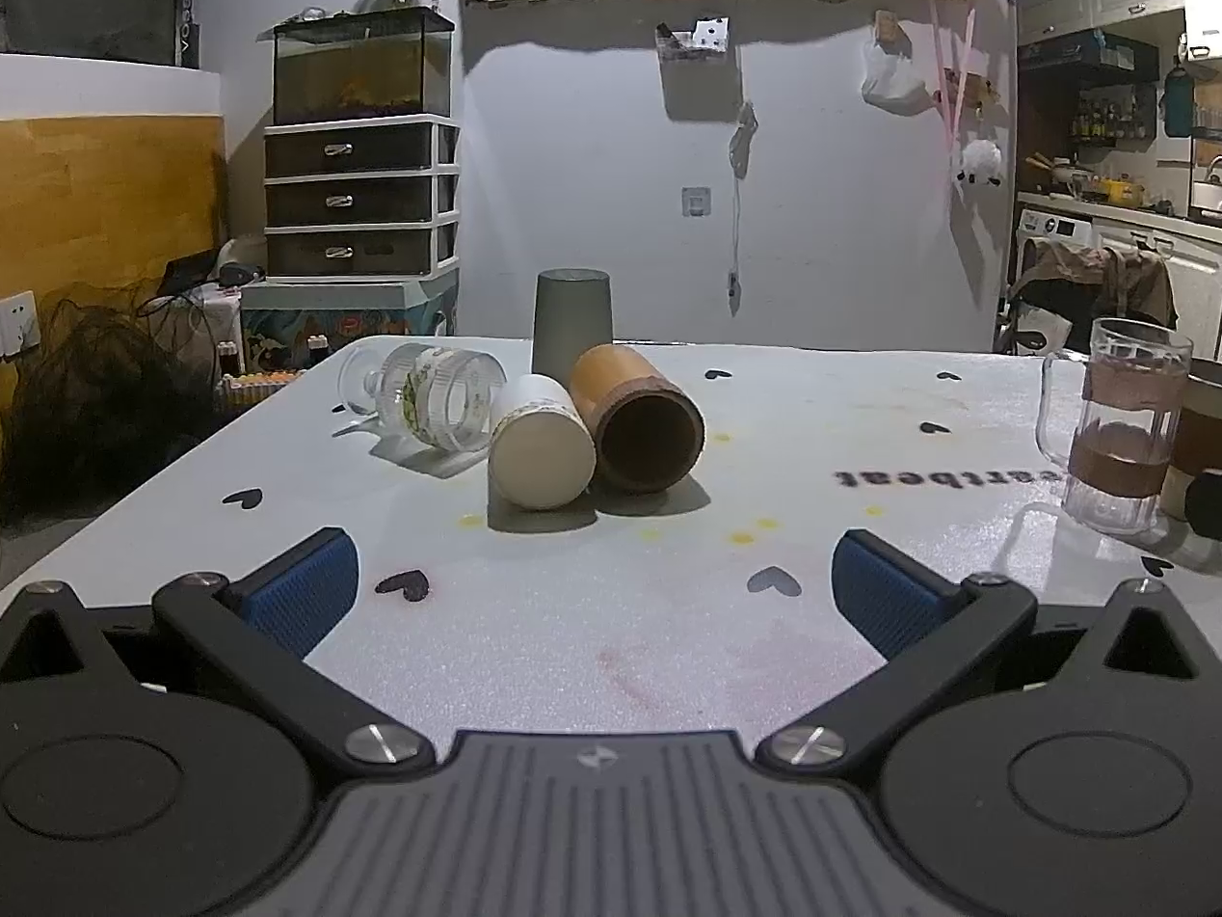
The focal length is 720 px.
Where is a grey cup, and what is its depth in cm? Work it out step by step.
Location: (572, 318)
Edge pixels: (534, 326), (612, 330)
Span in pixels = √((612 - 534)² + (330 - 326)²) = 78 px
Actual span ≈ 6.3 cm
Distance from the camera = focal length × actual span / span in pixels = 720 × 6.3 / 78 = 58.2 cm
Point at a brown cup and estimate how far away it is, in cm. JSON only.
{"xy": [647, 427], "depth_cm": 46.8}
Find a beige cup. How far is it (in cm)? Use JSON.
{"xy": [1204, 418], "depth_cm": 34.3}
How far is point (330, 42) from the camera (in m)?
1.12
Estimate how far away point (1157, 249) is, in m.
1.90
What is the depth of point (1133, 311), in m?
1.22
